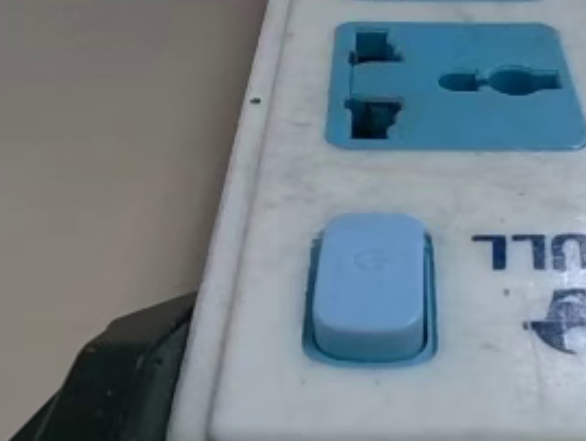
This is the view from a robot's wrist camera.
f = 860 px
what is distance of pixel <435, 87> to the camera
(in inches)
4.5 inches
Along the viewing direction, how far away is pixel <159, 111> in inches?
7.2 inches
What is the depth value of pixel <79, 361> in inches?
3.1 inches
